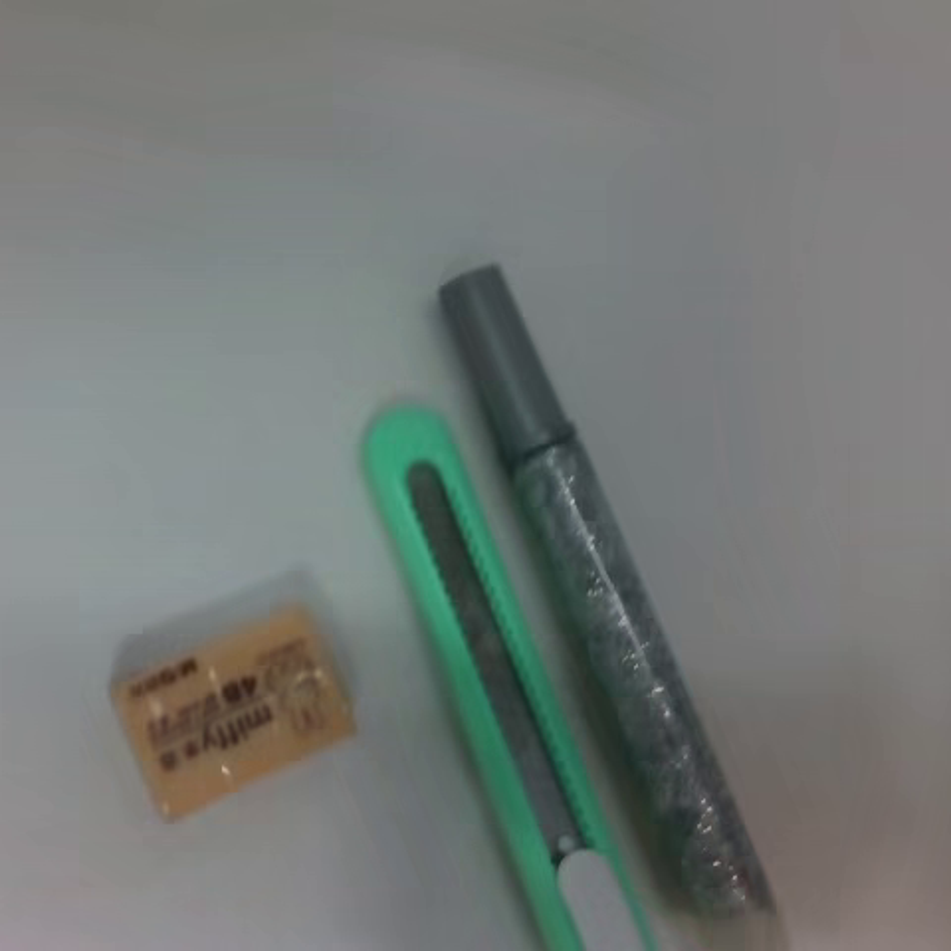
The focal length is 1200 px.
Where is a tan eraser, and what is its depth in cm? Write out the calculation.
Pixel: (232, 694)
Edge pixels: (133, 752), (335, 664)
Apparent span = sqrt((335 - 133)**2 + (752 - 664)**2) = 220 px
Physical span ~ 3.2 cm
Distance = focal length * physical span / apparent span = 1200 * 3.2 / 220 = 17.5 cm
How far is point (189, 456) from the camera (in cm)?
19.6
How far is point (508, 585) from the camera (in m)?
0.197
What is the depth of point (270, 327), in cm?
20.3
